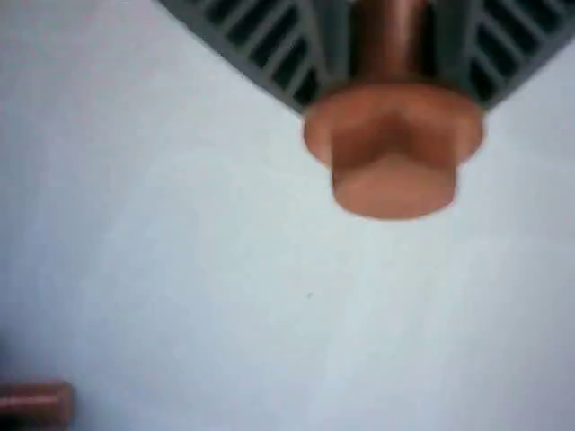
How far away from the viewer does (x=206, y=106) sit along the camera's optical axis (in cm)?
18.7

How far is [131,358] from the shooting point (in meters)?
0.226

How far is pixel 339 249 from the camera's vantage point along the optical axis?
0.200 metres

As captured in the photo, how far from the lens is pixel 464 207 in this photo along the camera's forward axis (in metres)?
0.191

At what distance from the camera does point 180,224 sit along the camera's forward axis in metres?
0.203

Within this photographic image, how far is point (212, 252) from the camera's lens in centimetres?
20.5

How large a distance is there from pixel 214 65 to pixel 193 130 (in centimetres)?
3.1

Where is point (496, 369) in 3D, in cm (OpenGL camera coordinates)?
(10.8, -8.0, -21.1)

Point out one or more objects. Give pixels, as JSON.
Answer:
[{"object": "copper bolt", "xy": [393, 153]}]

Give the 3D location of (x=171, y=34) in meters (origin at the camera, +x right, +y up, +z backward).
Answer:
(-0.051, 0.080, -0.180)

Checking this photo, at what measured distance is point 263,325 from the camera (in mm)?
213

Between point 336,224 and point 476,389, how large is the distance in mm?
117

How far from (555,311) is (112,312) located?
8.95 inches

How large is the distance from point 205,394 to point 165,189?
0.118 meters

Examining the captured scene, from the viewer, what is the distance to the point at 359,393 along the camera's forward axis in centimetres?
22.0
